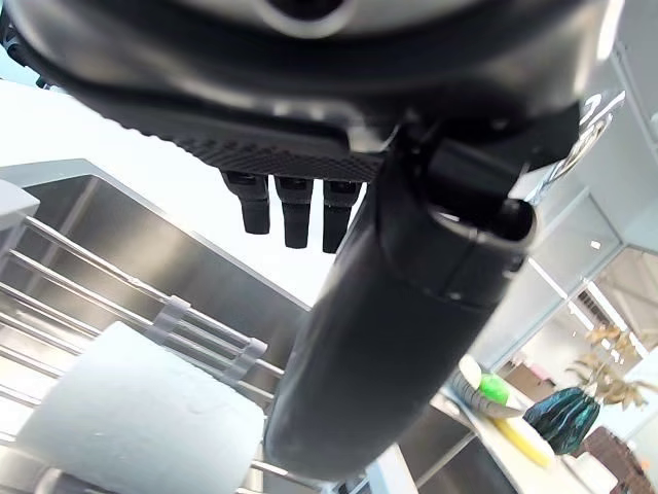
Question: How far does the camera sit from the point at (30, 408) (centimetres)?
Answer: It's about 18.8 cm away.

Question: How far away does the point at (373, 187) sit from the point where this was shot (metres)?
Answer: Estimated at 0.062 m.

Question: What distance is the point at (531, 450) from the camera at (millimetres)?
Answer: Roughly 586 mm from the viewpoint.

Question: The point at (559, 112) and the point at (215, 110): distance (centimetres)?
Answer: It's about 5.5 cm.

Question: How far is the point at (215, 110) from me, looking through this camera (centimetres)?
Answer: Roughly 5.1 cm.

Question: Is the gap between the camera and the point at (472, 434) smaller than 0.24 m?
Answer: no

